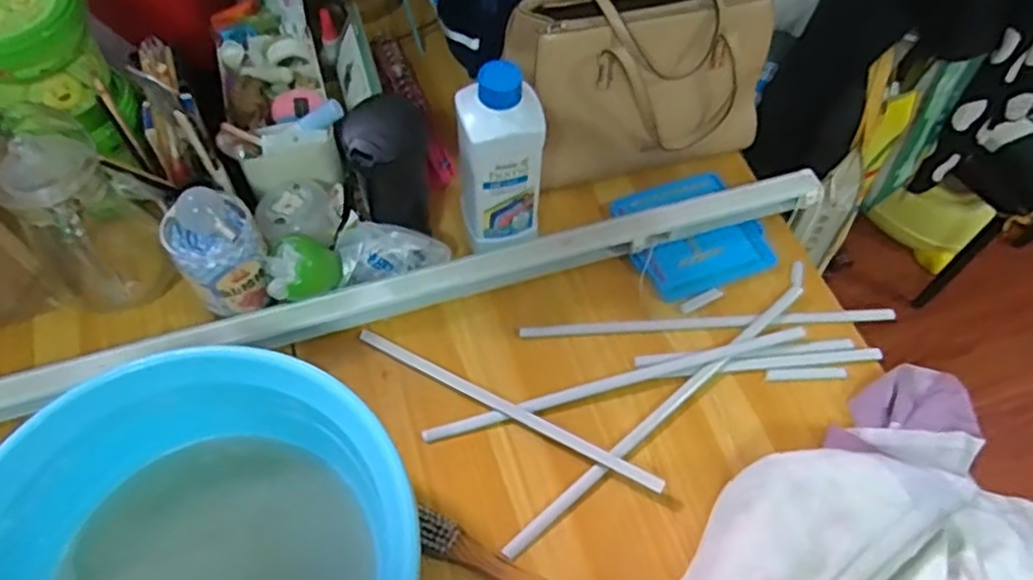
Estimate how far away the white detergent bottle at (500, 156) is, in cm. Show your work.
Opposite edges: (497, 60), (509, 244)
Actual size ≈ 18.9 cm
Apparent size = √((509 - 497)² + (244 - 60)²) = 184 px
Focal length ≈ 730 px
Distance from the camera = focal length · actual size / apparent size = 730 · 18.9 / 184 = 75.0 cm
